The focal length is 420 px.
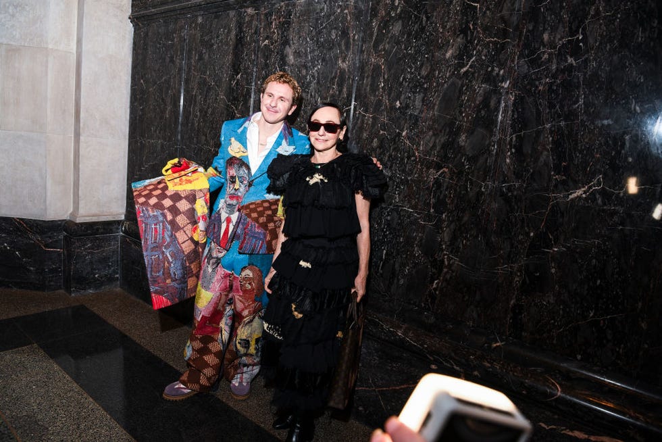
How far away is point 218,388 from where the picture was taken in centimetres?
299

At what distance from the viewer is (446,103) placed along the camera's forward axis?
2428 mm

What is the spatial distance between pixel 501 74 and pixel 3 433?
3.33 meters

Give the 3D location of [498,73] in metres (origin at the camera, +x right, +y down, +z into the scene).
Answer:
(0.91, -0.80, 2.26)

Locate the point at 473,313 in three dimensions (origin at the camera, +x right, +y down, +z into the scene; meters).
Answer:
(0.83, 0.54, 2.43)

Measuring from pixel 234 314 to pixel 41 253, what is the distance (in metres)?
2.79

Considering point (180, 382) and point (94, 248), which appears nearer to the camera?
point (180, 382)

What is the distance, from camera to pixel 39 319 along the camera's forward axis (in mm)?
3717

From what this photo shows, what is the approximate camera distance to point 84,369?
2.98 m

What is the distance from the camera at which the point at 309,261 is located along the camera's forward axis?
2.30 meters

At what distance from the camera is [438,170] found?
97.5 inches

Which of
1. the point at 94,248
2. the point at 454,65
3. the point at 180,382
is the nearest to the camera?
the point at 454,65

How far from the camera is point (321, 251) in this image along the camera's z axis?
229 centimetres

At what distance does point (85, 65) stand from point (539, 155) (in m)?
4.26

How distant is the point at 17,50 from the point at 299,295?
3969 millimetres

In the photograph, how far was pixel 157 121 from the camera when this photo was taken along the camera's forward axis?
4215 mm

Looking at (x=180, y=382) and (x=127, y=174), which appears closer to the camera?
(x=180, y=382)

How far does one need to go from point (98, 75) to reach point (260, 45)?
205 centimetres

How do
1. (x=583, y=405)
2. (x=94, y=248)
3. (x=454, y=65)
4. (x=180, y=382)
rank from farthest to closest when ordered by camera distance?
(x=94, y=248) > (x=180, y=382) > (x=454, y=65) > (x=583, y=405)

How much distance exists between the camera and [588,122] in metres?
2.02

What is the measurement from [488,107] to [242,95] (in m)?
2.02

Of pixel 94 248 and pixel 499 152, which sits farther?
pixel 94 248

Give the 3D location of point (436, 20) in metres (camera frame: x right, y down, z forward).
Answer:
(0.62, -1.18, 2.45)
